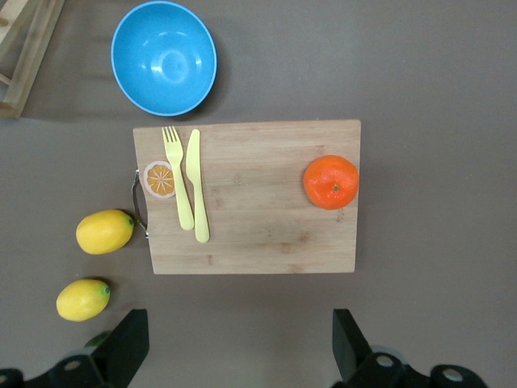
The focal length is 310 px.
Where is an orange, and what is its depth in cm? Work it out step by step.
Pixel: (331, 178)
Endpoints: (303, 182), (358, 182)
Size in the image = 358 - 303 = 55 px
Physical size: about 7.2 cm
Depth = focal length * physical size / size in the image = 310 * 7.2 / 55 = 40.6 cm
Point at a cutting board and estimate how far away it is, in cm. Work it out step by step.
Pixel: (268, 229)
Endpoints: (252, 123), (252, 273)
Size in the image = 273 - 123 = 150 px
Physical size: about 23.5 cm
Depth = focal length * physical size / size in the image = 310 * 23.5 / 150 = 48.6 cm
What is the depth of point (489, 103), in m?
0.435
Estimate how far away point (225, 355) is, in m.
0.564
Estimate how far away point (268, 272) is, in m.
0.503
